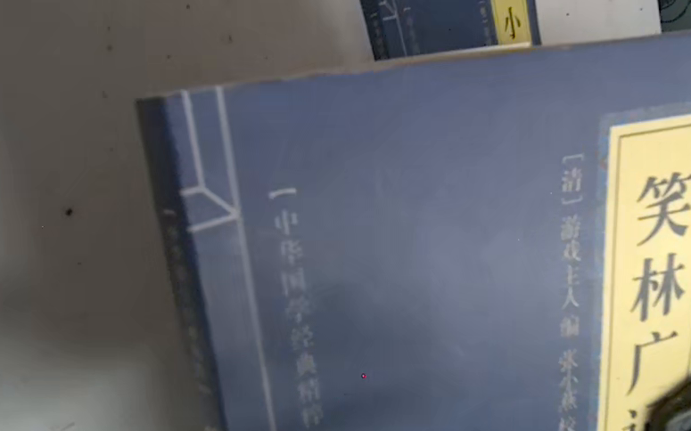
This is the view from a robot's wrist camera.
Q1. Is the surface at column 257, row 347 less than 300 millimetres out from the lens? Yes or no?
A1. yes

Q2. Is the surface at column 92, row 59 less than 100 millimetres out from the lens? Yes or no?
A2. no

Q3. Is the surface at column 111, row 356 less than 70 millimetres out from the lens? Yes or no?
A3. no

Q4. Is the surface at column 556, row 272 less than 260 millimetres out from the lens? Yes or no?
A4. yes

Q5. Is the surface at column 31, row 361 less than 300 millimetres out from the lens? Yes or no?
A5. yes

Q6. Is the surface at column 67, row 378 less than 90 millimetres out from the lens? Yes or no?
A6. no

